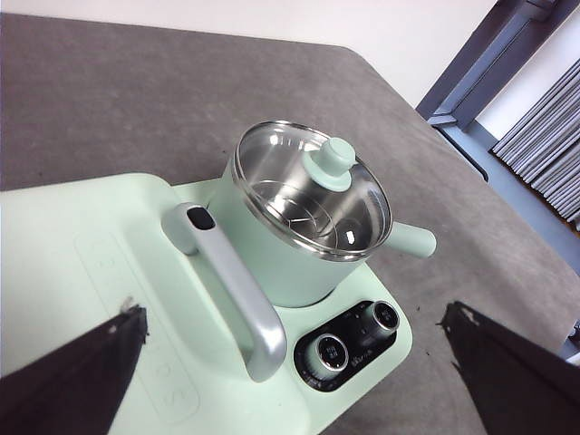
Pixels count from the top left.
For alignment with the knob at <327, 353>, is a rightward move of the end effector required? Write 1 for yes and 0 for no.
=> 1
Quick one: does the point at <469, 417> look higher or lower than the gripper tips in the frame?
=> lower
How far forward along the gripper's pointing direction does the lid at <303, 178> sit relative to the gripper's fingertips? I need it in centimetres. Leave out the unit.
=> 25.0
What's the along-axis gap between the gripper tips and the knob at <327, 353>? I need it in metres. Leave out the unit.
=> 0.174
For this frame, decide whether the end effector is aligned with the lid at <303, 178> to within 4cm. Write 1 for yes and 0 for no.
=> 1
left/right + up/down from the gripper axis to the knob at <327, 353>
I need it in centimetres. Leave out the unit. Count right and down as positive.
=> (2.4, 15.3)
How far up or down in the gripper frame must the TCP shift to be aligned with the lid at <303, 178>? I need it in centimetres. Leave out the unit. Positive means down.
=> 2.5
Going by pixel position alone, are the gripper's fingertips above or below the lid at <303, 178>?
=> below
